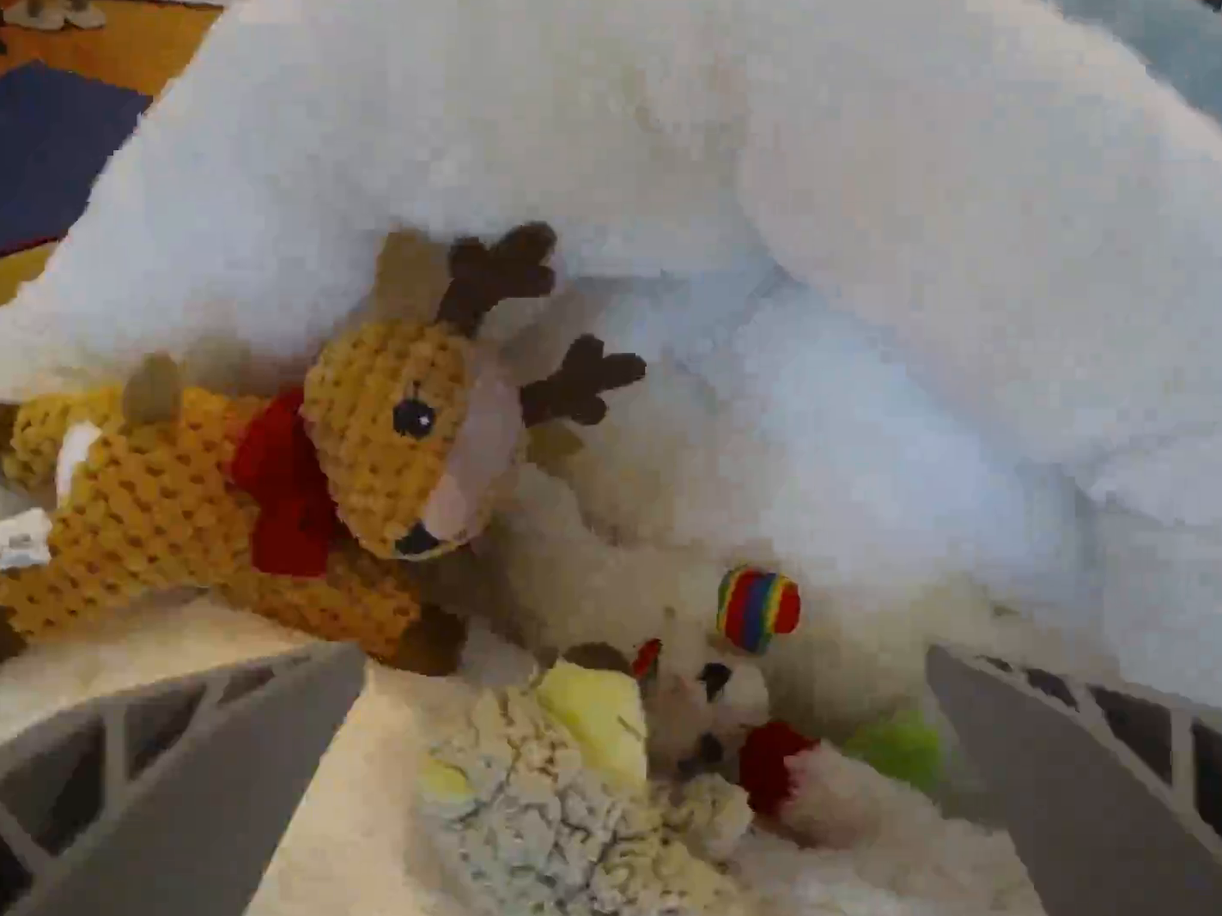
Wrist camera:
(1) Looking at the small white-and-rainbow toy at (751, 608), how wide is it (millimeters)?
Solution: ~32 mm.
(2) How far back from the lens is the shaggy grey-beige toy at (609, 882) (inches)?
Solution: ~7.1 in.
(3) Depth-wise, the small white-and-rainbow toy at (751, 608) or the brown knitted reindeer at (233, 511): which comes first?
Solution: The brown knitted reindeer.
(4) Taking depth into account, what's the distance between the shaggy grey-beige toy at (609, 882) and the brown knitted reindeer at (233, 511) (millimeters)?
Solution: ~138 mm.
